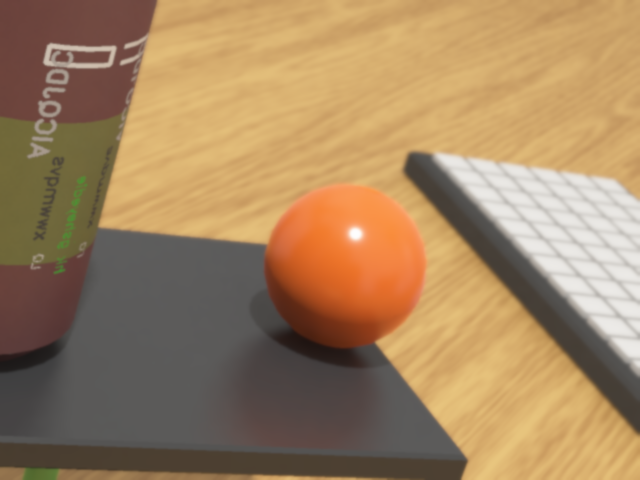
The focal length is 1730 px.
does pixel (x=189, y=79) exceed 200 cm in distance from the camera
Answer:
No
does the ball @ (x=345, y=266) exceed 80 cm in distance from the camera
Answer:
No
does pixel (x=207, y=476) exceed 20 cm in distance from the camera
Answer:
Yes
